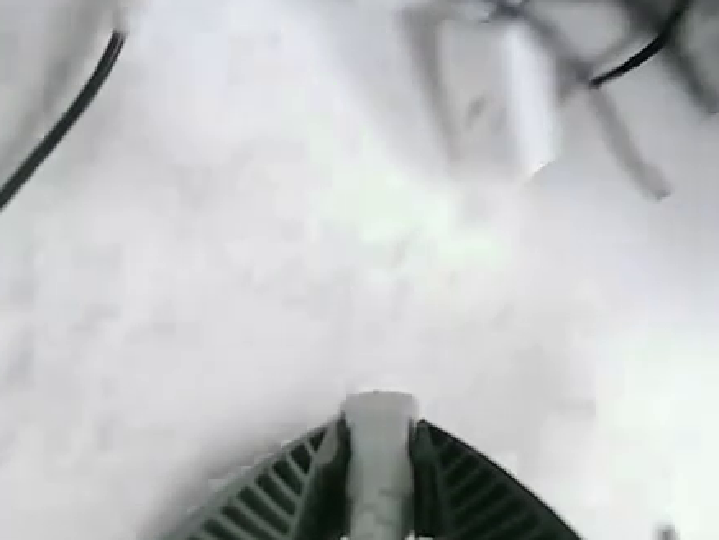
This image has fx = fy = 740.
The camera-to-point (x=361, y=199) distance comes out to 24.7 centimeters.
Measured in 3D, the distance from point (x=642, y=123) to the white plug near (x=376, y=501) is 25.5 centimeters.
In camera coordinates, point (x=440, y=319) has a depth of 26.1 centimeters.
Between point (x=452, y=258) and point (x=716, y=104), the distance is 16.0 centimeters.
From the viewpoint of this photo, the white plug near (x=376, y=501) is 11.4 centimeters away.
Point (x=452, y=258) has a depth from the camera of 26.4 centimeters.
